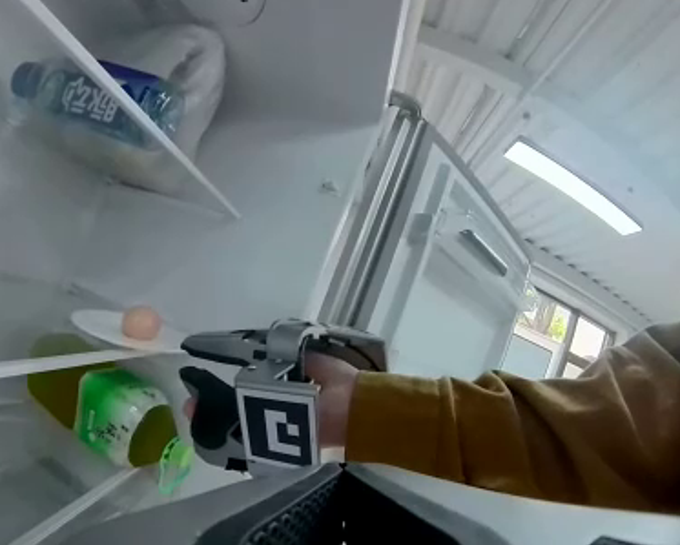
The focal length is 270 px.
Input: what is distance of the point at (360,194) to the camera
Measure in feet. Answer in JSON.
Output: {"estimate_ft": 1.3}
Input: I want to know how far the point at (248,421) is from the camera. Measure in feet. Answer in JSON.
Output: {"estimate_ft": 0.5}
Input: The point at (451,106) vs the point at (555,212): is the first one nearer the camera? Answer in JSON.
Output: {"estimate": true}
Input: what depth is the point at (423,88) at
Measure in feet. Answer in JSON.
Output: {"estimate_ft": 6.1}
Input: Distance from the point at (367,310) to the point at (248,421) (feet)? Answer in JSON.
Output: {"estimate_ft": 0.8}
